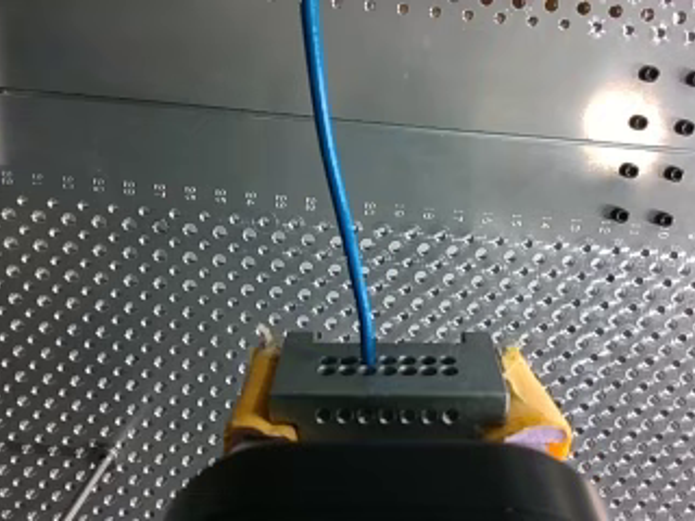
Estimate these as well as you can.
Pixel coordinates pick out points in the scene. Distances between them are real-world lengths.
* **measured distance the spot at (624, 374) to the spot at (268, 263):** 0.269 metres
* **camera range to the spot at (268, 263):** 0.453 metres
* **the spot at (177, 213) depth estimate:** 0.446 metres
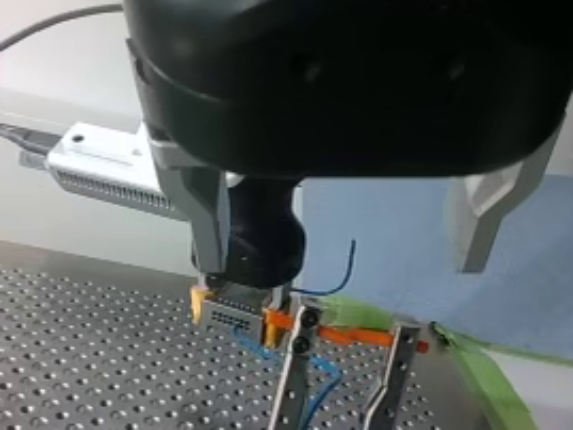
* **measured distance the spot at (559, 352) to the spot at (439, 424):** 0.287 metres
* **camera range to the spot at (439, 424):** 0.457 metres
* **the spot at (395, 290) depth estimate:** 0.736 metres
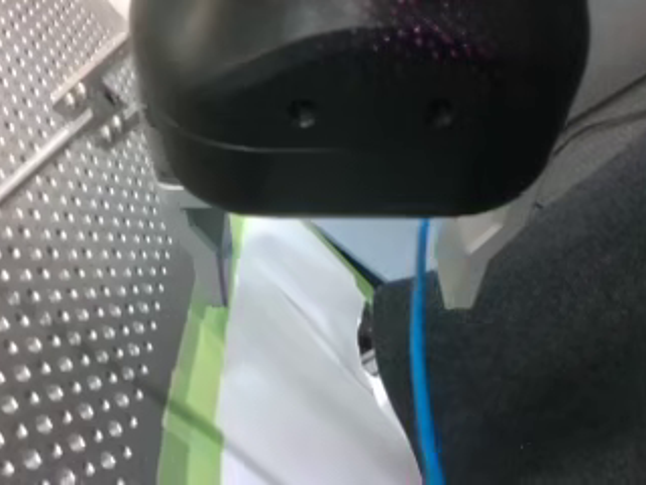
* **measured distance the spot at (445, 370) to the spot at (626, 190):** 0.300 metres
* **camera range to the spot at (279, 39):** 0.074 metres
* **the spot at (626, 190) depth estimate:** 0.747 metres
